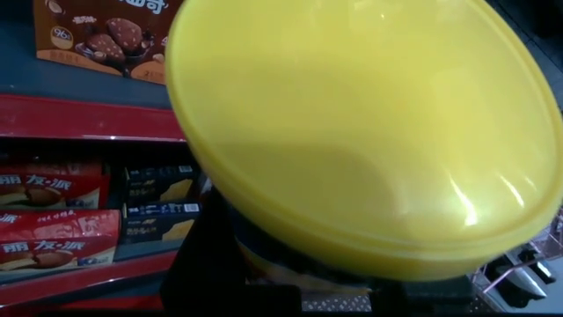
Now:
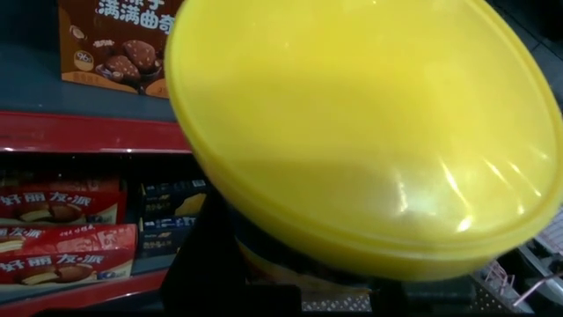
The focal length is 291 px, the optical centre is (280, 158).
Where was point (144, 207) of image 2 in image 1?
[128, 192]
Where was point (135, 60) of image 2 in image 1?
[119, 40]
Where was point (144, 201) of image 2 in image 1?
[128, 186]
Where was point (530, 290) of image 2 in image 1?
[500, 277]
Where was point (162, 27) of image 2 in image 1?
[149, 6]
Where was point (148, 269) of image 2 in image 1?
[132, 255]
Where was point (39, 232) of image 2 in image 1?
[14, 217]
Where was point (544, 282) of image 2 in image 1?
[514, 270]
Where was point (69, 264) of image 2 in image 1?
[48, 250]
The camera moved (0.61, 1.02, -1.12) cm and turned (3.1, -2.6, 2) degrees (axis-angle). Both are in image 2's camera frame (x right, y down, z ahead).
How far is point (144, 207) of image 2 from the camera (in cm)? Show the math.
Match in image 1: (128, 192)
Lens distortion: small
Without the rotation = (128, 192) rotated by (-3.1, 2.6, -2) degrees = (145, 212)
Parallax in y = 212 − 207 = 5 px, too small to triangulate
Depth ≈ 67.2 cm
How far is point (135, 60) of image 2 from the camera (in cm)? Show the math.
Match in image 1: (119, 40)
Lens distortion: small
Without the rotation = (119, 40) rotated by (-3.1, 2.6, -2) degrees = (135, 66)
Parallax in y = 66 − 60 = 6 px, too small to triangulate
Depth ≈ 33.9 cm
